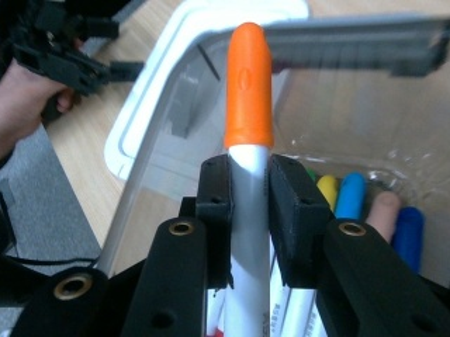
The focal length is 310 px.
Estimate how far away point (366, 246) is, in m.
0.07
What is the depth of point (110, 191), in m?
0.33
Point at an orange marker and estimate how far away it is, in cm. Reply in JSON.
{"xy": [249, 125], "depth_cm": 10.3}
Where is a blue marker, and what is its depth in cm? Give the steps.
Position in the image: (407, 242)
Edges: (393, 237), (422, 240)
Size in pixels = √((422 − 393)² + (240 − 237)²) = 29 px
Real size ≈ 1.8 cm
Depth = focal length × real size ÷ size in pixels = 310 × 1.8 ÷ 29 = 19.2 cm
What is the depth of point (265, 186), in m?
0.10
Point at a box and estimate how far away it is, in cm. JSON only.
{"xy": [395, 97], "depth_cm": 17.1}
